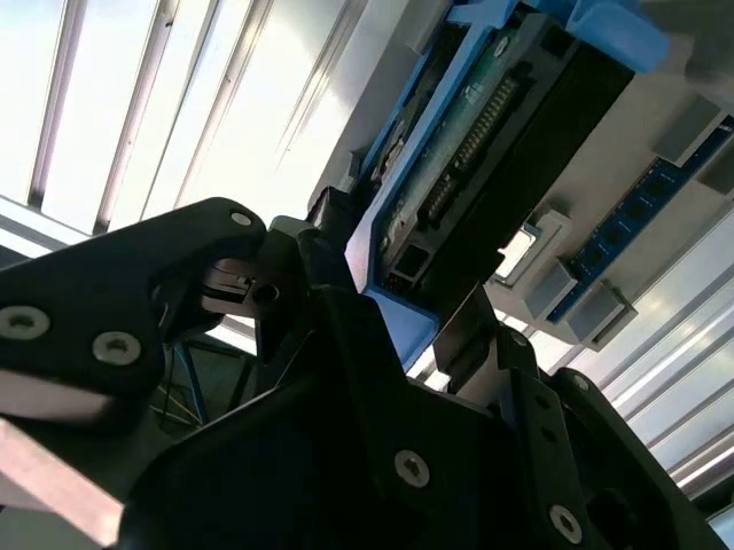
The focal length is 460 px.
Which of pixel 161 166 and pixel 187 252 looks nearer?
pixel 187 252

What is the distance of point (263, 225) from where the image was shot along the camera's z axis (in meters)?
0.112

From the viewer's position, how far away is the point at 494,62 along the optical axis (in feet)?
0.349

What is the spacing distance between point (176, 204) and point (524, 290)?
0.221 m

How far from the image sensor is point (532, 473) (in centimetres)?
7.6

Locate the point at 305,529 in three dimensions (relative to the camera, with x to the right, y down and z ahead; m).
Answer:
(-0.008, 0.034, 0.060)

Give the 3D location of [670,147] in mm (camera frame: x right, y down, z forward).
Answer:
(157, -64, 231)

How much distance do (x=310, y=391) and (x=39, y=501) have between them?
4.2cm

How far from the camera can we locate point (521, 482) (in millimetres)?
75

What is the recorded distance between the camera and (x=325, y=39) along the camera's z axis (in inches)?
8.88

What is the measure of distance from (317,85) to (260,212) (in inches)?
3.21

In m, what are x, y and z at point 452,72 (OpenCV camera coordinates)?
(0.026, -0.058, 0.133)

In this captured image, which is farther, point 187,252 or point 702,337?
point 702,337

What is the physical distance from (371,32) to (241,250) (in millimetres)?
169

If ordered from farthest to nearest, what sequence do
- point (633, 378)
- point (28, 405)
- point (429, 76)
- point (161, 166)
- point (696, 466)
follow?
1. point (696, 466)
2. point (633, 378)
3. point (161, 166)
4. point (429, 76)
5. point (28, 405)

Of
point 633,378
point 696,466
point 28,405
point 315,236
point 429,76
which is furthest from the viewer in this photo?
point 696,466

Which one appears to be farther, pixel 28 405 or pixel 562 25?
pixel 562 25

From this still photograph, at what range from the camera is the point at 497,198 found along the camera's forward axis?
102 mm

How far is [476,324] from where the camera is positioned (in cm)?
12.8

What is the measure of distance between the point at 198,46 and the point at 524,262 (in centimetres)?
21.2

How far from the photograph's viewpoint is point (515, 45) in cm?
9.9

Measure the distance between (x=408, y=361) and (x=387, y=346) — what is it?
0.110 ft

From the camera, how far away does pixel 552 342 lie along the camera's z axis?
0.319 metres
